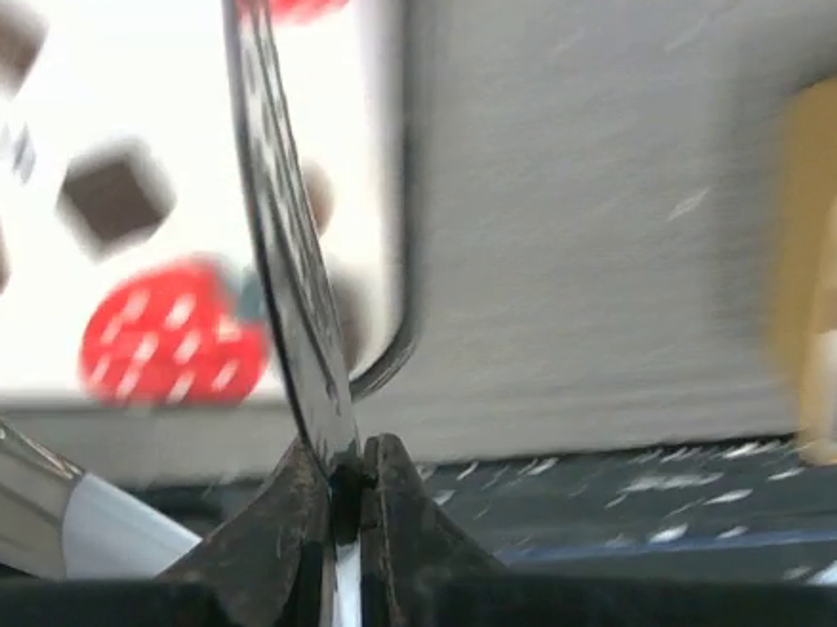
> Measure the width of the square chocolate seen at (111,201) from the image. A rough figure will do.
About 3 centimetres.
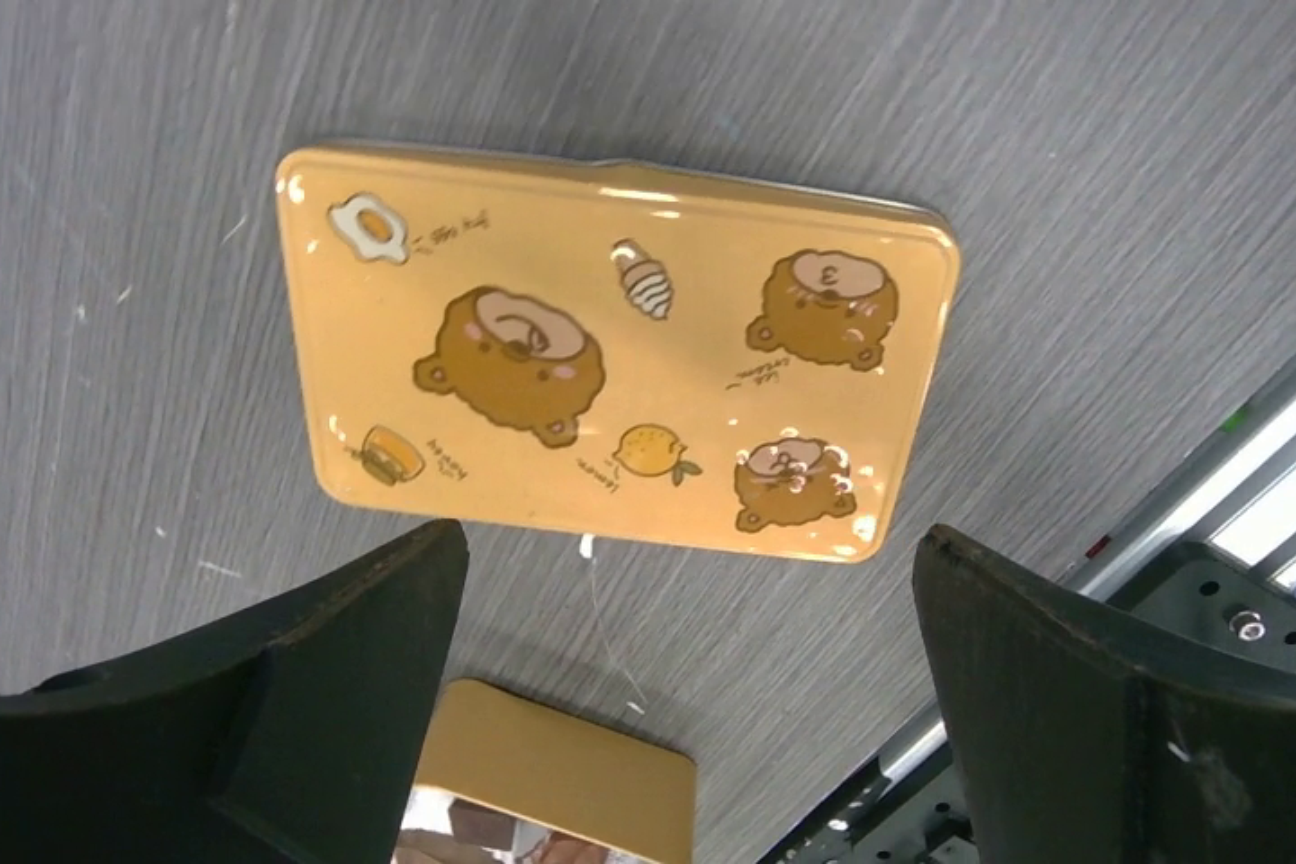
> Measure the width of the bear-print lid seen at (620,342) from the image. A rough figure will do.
About 12 centimetres.
